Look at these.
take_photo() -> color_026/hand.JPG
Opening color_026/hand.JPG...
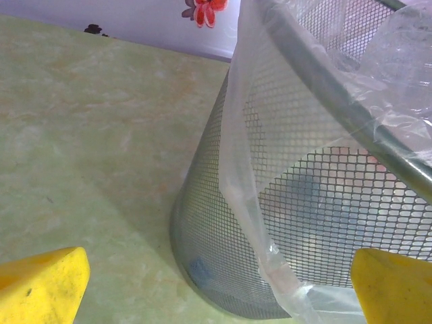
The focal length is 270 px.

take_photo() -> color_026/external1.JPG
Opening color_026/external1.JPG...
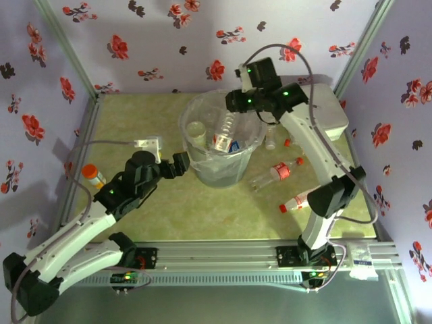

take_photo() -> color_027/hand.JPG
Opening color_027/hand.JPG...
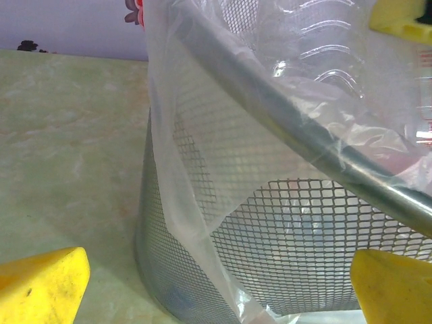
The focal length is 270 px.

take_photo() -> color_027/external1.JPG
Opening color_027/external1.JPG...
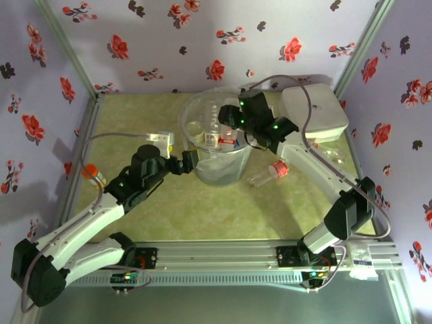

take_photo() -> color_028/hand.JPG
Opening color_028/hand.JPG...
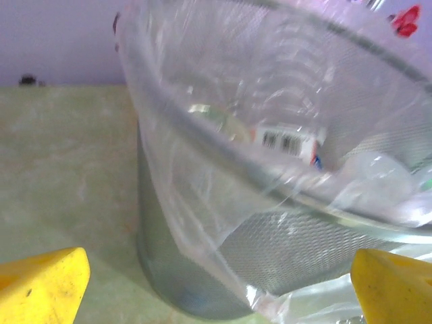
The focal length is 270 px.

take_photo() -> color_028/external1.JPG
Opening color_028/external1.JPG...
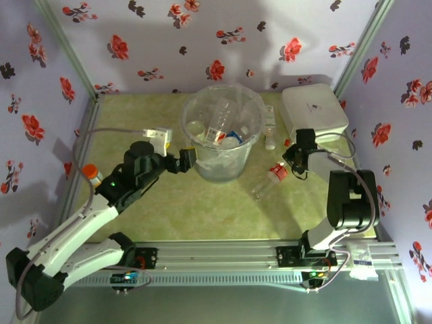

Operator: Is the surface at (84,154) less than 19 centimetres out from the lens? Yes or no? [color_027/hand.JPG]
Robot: No.
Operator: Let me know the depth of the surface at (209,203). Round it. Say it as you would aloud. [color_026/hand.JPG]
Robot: Twenty-three centimetres.
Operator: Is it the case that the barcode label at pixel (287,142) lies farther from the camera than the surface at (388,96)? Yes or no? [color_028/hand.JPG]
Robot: No.
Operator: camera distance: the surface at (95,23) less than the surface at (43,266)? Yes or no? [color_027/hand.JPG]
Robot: No.
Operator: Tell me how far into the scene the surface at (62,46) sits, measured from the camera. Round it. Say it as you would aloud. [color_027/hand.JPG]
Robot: Forty-eight centimetres.
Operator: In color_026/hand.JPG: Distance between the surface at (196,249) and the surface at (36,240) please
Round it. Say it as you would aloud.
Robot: Seventeen centimetres.
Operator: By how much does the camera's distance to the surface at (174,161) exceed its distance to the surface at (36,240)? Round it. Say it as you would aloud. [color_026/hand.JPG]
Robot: Twelve centimetres.
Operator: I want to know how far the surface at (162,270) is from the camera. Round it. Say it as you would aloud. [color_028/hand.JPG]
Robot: Twenty-seven centimetres.
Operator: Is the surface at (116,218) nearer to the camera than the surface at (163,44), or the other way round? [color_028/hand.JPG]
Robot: The surface at (163,44).
